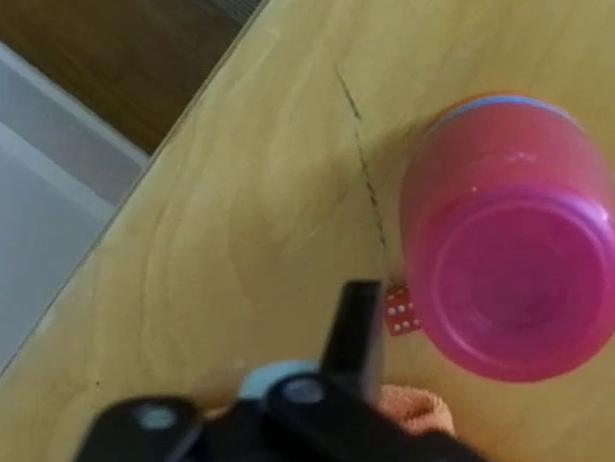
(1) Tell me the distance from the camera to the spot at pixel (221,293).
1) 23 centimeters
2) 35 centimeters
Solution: 2
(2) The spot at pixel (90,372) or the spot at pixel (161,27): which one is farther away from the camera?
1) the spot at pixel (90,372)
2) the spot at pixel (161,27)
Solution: 2
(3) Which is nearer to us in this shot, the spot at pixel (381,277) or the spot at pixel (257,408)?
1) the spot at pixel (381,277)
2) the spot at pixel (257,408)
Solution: 2
